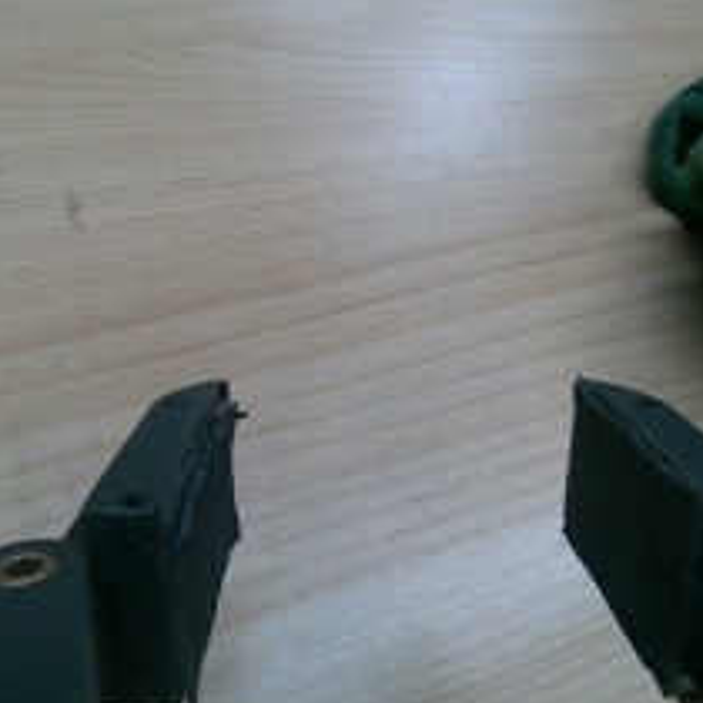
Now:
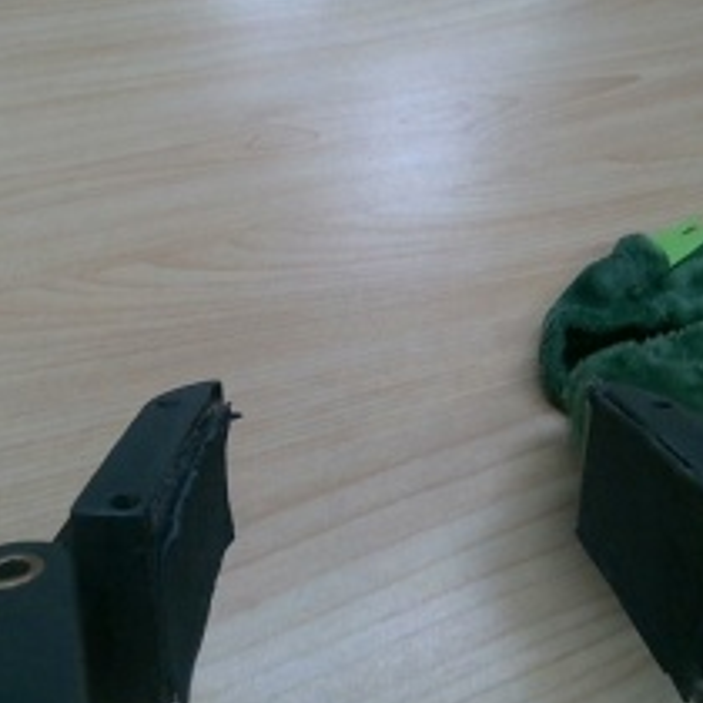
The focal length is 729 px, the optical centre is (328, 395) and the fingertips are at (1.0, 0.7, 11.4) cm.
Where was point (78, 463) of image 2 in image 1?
[168, 209]
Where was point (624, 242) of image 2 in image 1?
out of view
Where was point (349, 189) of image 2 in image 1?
out of view
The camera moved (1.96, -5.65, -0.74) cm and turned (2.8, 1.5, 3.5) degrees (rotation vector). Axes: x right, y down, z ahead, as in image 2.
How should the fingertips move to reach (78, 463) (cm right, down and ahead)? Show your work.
In image 1: (168, 209)
Lens distortion: small
With the camera's turn undone = (168, 209) rotated by (-2.8, -1.5, -3.5) degrees = (140, 256)
Shift in y = 256 - 463 = -207 px
Pixels from centre = 256 - 395 = -139 px
Depth = (focal length * move down - pixels from centre * move ahead) / shift = (729 * (-5.65) - (-139) * (-0.74)) / (-207) = (-4118.85 - 102.86) / (-207) = -4221.71 / (-207) = 20.4 cm
Right of the camera = (x - centre x) * depth / focal length = (78 - 328) * 20.4 / 729 = -7.0 cm
Down from the camera = (y - centre y) * depth / focal length = (463 - 395) * 20.4 / 729 = 1.9 cm
Offset = (right, down, depth) - fingertips = (-7.0, 1.9, 20.4) - (1.0, 0.7, 11.4) = (-8.0, 1.2, 9.0) cm
Is that point where the fingertips would close? no
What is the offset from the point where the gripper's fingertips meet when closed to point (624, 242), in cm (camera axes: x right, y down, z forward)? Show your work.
In image 1: out of view, so can't triangulate
Depth by eye ~ 24.8 cm
Right of the camera = (x - centre x) * depth / focal length = (624 - 328) * 24.8 / 729 = 10.1 cm
Down from the camera = (y - centre y) * depth / focal length = (242 - 395) * 24.8 / 729 = -5.2 cm
Offset = (right, down, depth) - fingertips = (10.1, -5.2, 24.8) - (1.0, 0.7, 11.4) = (9.1, -5.9, 13.4) cm
Is that point where the fingertips would close? no
